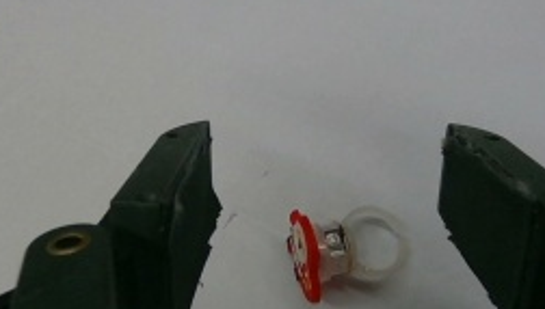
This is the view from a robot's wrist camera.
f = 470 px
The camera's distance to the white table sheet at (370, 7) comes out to 0.183 metres.
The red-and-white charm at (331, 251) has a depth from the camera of 0.125 metres.
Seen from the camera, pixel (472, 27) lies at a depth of 0.168 metres.
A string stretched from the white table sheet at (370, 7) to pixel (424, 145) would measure 0.066 metres.
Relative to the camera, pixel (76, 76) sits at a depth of 0.200 metres.
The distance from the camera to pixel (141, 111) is 0.183 metres.
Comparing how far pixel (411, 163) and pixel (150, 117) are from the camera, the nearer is pixel (411, 163).
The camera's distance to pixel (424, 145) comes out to 0.150 metres.
